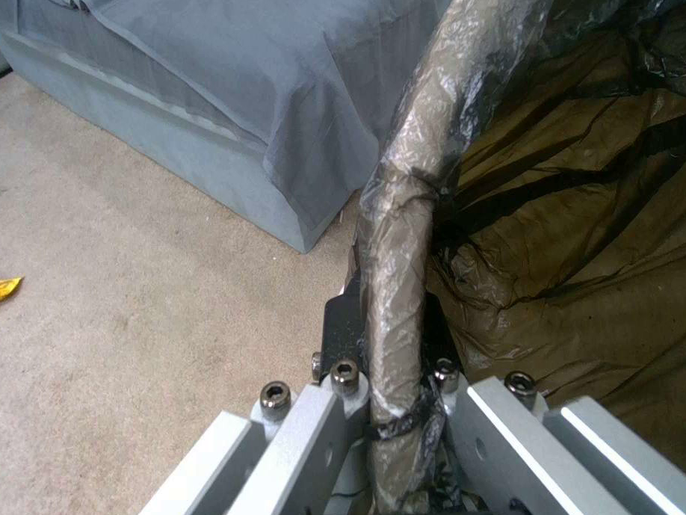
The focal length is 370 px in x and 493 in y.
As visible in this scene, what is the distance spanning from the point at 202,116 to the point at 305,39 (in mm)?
185

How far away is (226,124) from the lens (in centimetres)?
49.7

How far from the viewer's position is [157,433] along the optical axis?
1.562ft

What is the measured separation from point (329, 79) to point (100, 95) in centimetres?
61.3

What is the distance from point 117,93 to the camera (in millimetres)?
702

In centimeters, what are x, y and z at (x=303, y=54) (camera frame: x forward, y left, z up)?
(41.8, 4.7, 17.5)

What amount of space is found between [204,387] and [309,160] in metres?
0.275

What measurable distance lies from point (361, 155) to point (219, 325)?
28.8cm

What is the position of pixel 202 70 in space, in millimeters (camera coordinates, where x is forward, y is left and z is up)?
(467, 181, 180)

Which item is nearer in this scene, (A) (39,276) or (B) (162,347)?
(B) (162,347)

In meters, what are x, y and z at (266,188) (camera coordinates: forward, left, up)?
(0.552, 0.117, 0.078)

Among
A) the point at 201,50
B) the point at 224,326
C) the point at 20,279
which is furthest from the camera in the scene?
the point at 20,279

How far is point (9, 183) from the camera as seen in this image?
33.52 inches

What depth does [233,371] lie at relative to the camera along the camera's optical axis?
20.00 inches

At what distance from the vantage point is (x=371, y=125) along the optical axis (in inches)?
21.64

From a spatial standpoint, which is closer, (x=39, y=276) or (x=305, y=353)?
(x=305, y=353)

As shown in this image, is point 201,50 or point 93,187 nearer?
point 201,50

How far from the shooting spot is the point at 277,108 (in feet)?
1.364

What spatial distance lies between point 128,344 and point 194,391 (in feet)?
0.488

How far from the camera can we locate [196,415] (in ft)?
1.575

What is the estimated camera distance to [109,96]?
2.425ft

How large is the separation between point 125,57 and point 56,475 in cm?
45.6

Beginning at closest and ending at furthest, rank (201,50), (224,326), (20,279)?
1. (201,50)
2. (224,326)
3. (20,279)
